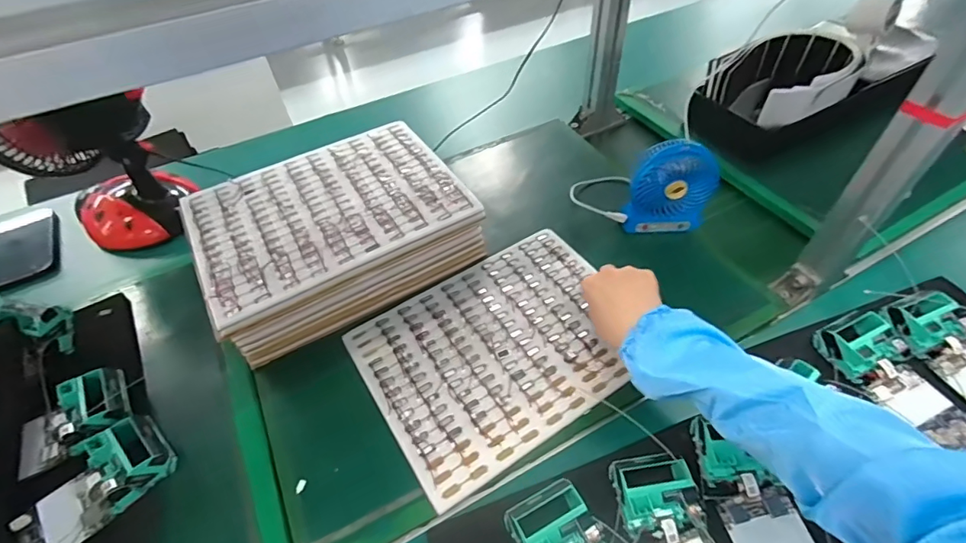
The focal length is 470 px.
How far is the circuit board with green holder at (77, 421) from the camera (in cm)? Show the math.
Edges: (20, 452), (125, 379)
Physical size ≈ 13.3 cm
Size in the image = sqrt((125 - 20)^2 + (452 - 379)^2) = 128 px
Distance from the camera = focal length * physical size / size in the image = 470 * 13.3 / 128 = 48.8 cm
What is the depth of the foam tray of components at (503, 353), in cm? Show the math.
Edges: (369, 392), (594, 269)
Physical size ≈ 29.9 cm
Size in the image = sqrt((594 - 369)^2 + (392 - 269)^2) = 256 px
Distance from the camera = focal length * physical size / size in the image = 470 * 29.9 / 256 = 54.9 cm
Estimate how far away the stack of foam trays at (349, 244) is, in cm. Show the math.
Edges: (203, 298), (478, 199)
Physical size ≈ 38.7 cm
Size in the image = sqrt((478 - 203)^2 + (298 - 199)^2) = 292 px
Distance from the camera = focal length * physical size / size in the image = 470 * 38.7 / 292 = 62.3 cm
